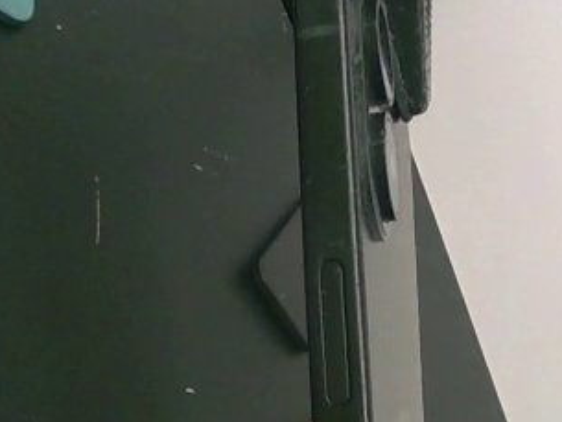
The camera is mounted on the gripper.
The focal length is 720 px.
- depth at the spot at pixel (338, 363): 8.6 cm
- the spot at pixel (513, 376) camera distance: 71.0 cm
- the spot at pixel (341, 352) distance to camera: 8.7 cm
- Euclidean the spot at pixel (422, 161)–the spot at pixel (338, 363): 74.9 cm
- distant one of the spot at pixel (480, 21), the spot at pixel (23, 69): The spot at pixel (480, 21)
